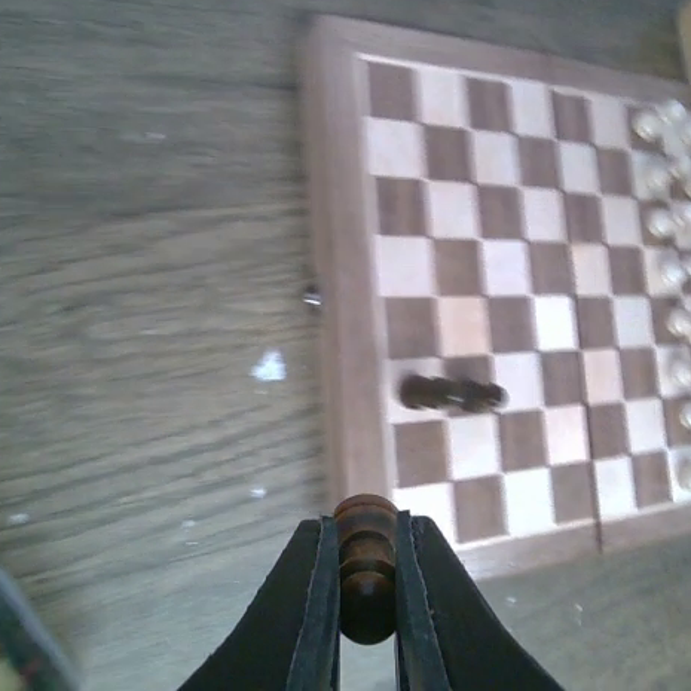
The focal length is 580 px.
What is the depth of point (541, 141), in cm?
33.4
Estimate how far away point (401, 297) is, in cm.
28.9
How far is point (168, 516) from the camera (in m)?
0.260
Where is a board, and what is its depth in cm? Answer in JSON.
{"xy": [485, 248], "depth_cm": 31.1}
